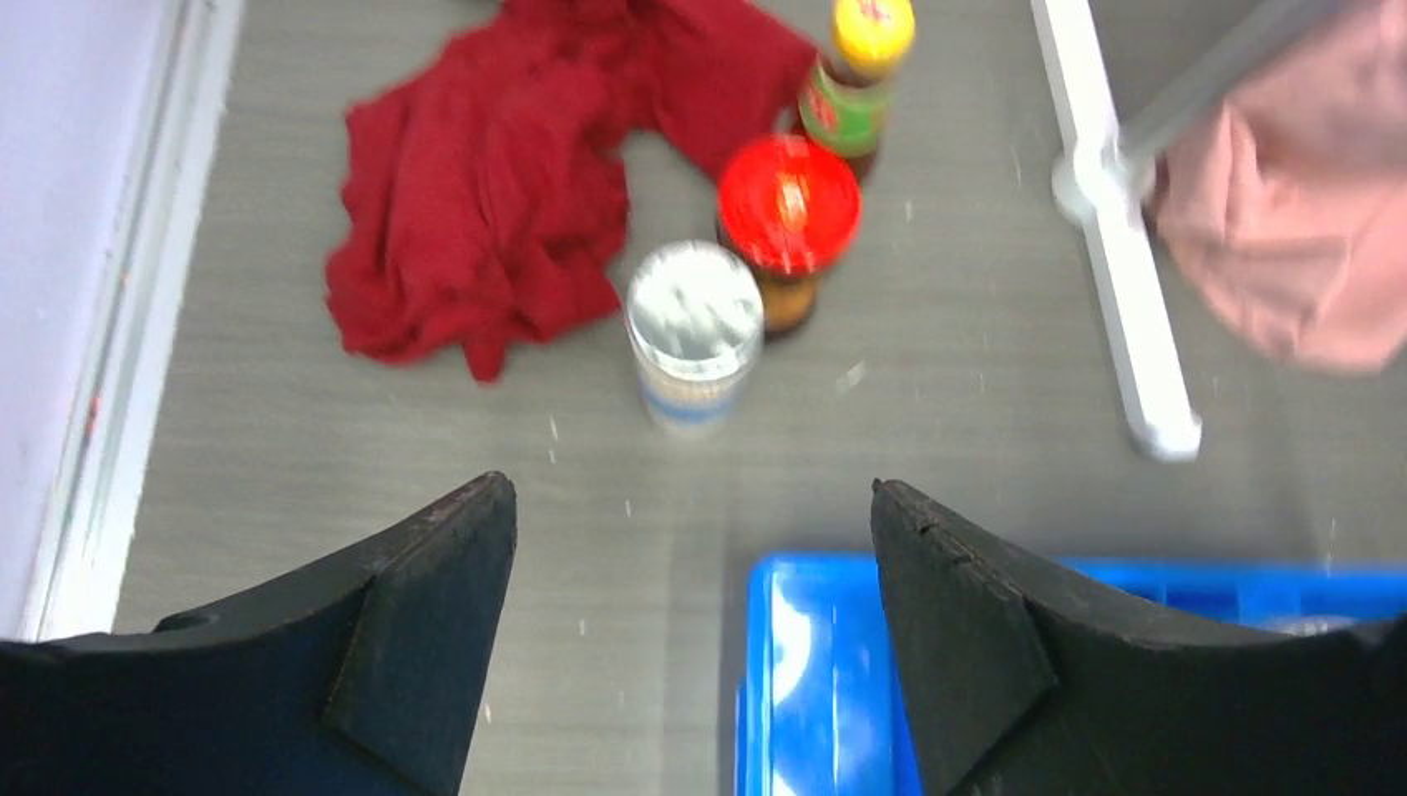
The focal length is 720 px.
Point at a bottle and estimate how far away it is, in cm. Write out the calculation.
Position in the image: (847, 92)
Edge pixels: (813, 68), (891, 92)
Size in pixels = √((891 - 813)² + (92 - 68)²) = 82 px
True size ≈ 3.6 cm
Distance = focal length × true size / size in pixels = 720 × 3.6 / 82 = 31.6 cm
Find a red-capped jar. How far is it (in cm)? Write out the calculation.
Position in the image: (788, 189)
Edge pixels: (753, 142), (820, 276)
Size in pixels = √((820 - 753)² + (276 - 142)²) = 150 px
True size ≈ 6.9 cm
Distance = focal length × true size / size in pixels = 720 × 6.9 / 150 = 33.1 cm
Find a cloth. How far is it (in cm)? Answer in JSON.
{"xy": [1281, 183], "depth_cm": 40.7}
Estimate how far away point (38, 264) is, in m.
0.437
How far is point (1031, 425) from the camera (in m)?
0.447
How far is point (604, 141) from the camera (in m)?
0.455
